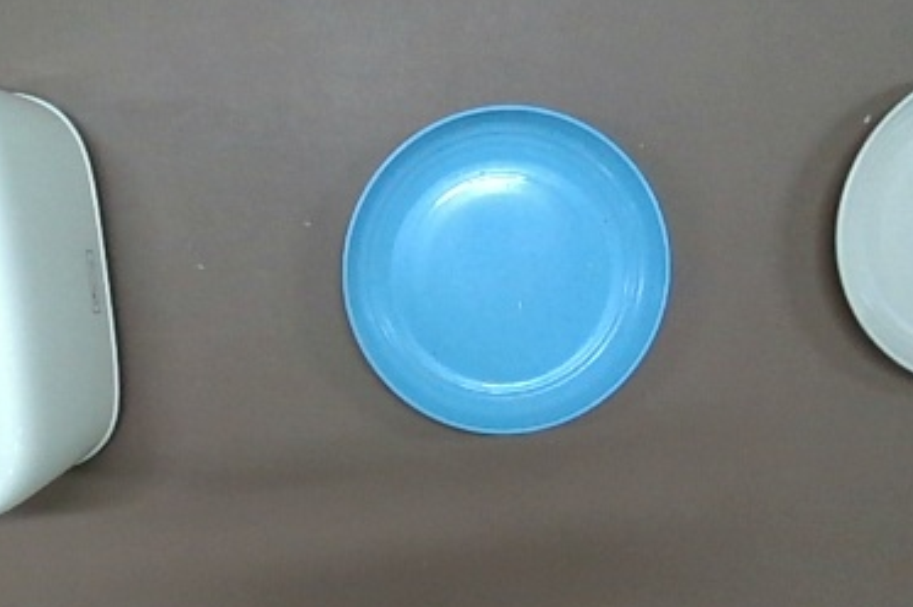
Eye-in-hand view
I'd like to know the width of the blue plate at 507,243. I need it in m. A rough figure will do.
0.20 m
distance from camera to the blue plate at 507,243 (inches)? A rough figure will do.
23 in
